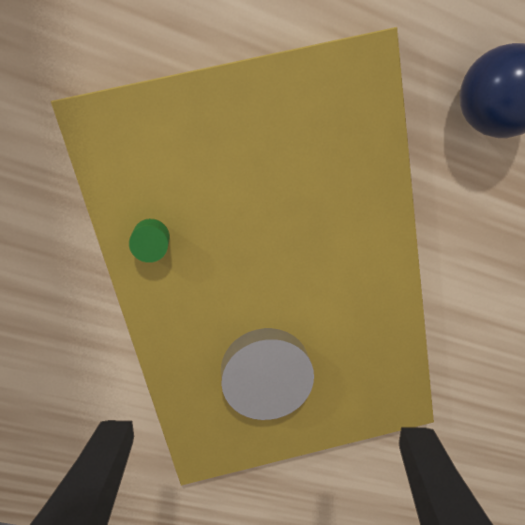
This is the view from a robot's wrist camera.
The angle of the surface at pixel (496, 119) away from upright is 38°.
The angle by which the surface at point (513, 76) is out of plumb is 56°.
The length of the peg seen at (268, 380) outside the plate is 0.010 m.
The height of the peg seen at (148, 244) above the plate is 0.010 m.
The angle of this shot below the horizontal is 69°.
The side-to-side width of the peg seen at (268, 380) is 0.038 m.
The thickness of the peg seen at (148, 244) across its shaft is 0.014 m.
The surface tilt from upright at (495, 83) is 41°.
